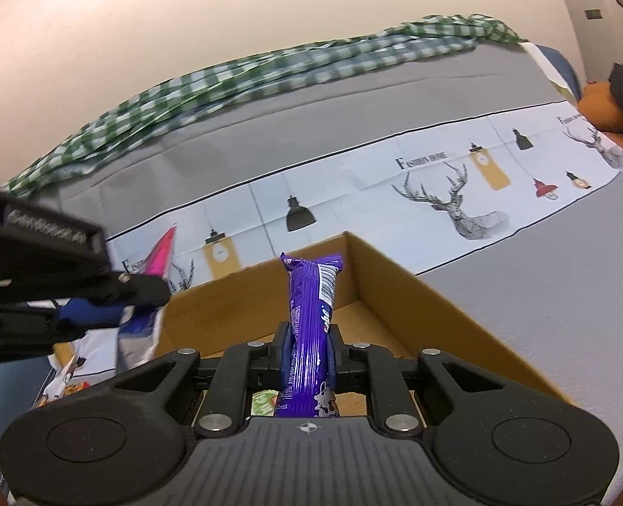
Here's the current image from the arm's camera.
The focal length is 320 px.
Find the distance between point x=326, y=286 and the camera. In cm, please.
15.1 cm
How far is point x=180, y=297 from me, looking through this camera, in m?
0.367 m
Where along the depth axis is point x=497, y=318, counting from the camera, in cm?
34.6 cm
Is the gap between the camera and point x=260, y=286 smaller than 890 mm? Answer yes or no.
Yes
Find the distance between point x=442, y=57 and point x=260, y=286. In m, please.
0.756 m
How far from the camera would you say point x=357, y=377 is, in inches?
3.6 in
